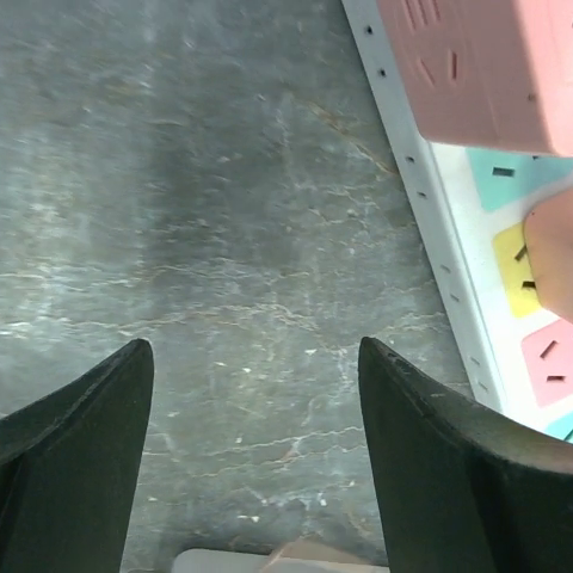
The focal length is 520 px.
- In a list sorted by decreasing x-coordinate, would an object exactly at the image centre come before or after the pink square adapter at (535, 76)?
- After
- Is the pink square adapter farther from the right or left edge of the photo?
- Left
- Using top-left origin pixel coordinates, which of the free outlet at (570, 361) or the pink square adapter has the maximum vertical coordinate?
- The free outlet
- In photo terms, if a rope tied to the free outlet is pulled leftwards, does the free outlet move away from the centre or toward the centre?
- Toward the centre
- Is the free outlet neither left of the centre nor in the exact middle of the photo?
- Yes
